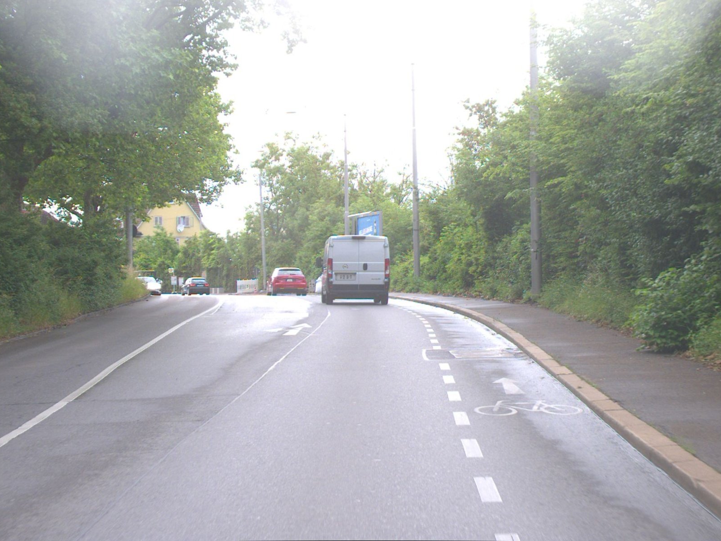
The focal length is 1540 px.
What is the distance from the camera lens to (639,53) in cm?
2675

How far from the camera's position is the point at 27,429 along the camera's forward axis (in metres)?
13.8

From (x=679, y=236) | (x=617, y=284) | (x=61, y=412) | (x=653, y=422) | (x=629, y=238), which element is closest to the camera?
(x=653, y=422)

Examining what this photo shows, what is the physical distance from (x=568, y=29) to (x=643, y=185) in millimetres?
4056

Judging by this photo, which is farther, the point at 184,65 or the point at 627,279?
the point at 184,65

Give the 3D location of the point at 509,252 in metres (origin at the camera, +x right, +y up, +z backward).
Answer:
(4.86, 0.60, -50.44)

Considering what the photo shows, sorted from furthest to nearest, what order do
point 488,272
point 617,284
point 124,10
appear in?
point 488,272, point 124,10, point 617,284

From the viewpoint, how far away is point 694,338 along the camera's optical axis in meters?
19.3

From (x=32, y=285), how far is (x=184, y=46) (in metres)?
10.2

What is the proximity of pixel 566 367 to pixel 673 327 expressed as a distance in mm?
1877

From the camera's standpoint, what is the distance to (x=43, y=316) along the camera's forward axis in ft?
110

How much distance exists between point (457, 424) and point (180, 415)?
2749 mm

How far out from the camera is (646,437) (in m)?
11.6

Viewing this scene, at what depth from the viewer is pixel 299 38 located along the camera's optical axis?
48.7 meters

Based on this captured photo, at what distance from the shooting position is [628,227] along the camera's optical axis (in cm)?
2920

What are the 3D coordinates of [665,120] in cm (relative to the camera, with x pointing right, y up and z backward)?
(414, 202, -2098)

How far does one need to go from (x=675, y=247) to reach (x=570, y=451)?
1351 cm

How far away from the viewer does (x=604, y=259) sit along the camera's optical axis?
34.3 meters

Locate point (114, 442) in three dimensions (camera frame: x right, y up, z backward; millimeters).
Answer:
(-1980, -1374, -12420)

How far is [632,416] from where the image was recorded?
1311 centimetres

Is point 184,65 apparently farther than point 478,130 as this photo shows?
No

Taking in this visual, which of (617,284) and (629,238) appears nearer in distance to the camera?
(629,238)

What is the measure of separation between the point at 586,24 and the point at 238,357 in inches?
376
